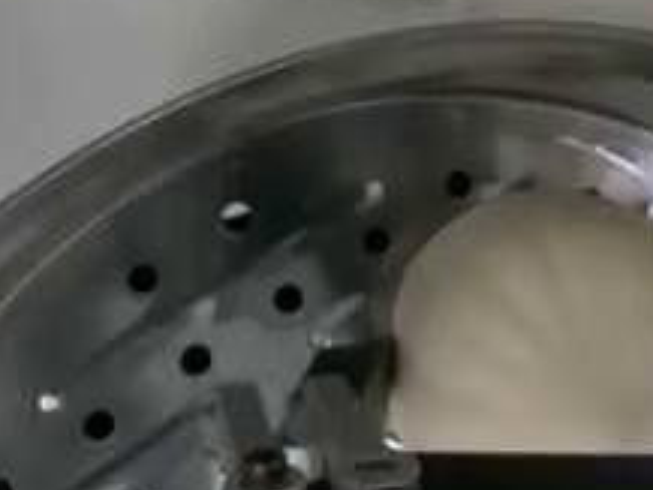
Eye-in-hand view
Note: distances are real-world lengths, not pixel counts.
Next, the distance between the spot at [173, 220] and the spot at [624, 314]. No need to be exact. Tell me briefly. Estimated: 102 millimetres.
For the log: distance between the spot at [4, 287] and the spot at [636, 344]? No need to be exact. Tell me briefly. Around 132 millimetres.
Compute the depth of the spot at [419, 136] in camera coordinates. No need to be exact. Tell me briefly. Roughly 221 millimetres from the viewpoint.
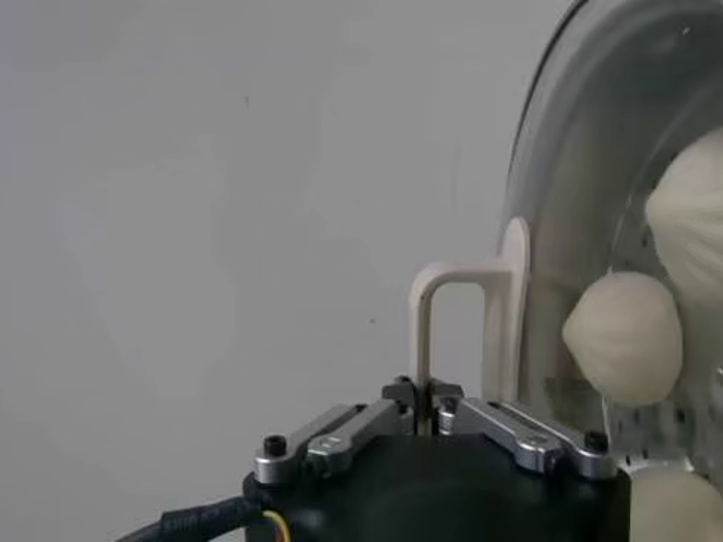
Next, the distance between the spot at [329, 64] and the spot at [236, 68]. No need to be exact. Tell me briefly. Estimated: 96 millimetres.
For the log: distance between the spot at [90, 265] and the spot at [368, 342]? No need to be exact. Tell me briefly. Around 324 millimetres.
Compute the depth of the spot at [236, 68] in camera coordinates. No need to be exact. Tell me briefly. Roughly 505 millimetres from the viewpoint.
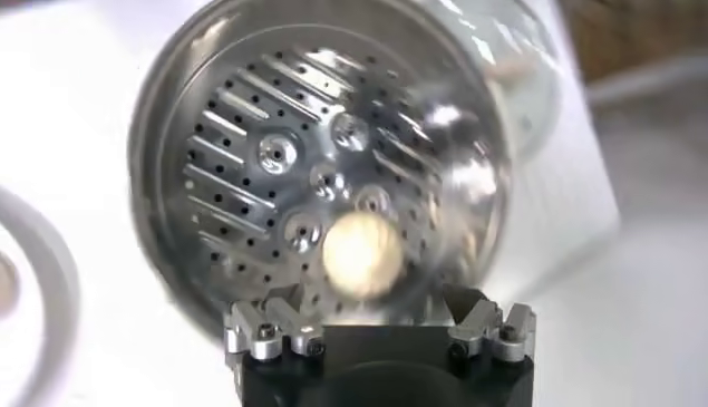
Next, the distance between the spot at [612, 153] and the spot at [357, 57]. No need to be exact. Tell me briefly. Estimated: 757 millimetres.
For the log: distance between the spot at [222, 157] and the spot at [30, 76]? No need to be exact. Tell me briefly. Around 268 millimetres.
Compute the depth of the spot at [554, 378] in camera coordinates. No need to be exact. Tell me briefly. Roughly 393 millimetres from the viewpoint.
